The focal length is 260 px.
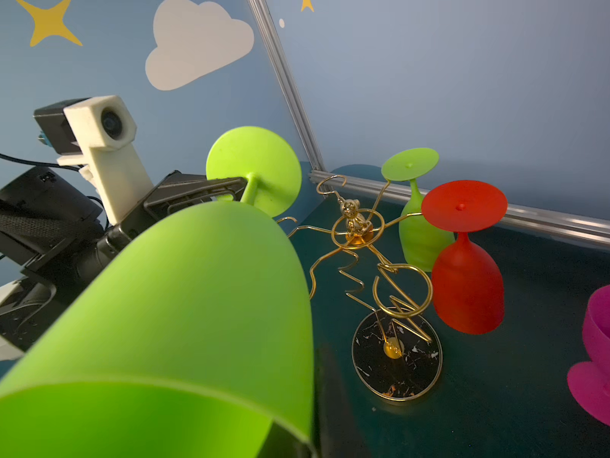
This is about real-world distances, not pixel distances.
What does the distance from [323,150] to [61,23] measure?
691 mm

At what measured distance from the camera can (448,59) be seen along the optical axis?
0.453 meters

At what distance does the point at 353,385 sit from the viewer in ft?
1.575

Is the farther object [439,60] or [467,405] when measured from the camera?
[439,60]

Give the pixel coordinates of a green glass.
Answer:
(420, 234)

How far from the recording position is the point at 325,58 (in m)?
0.639

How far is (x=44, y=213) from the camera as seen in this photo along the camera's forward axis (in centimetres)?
21.3

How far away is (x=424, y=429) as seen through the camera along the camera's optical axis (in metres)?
0.400

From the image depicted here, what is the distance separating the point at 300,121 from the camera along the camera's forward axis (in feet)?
2.767

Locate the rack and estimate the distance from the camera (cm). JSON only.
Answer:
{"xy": [358, 234], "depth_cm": 31.5}

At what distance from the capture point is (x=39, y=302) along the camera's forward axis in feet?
0.816

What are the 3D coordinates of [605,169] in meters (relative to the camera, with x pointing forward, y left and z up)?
(0.402, -0.484, 0.090)

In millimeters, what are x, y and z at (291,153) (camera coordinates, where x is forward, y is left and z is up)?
(193, 10, 55)

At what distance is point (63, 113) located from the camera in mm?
168

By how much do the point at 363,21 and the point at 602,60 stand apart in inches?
15.29

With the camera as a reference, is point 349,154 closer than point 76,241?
No

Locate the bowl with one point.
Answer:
(176, 317)

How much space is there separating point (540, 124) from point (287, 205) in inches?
19.28

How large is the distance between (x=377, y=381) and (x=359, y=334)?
8.6 cm

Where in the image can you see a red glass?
(467, 293)

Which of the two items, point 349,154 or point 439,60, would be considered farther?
point 349,154
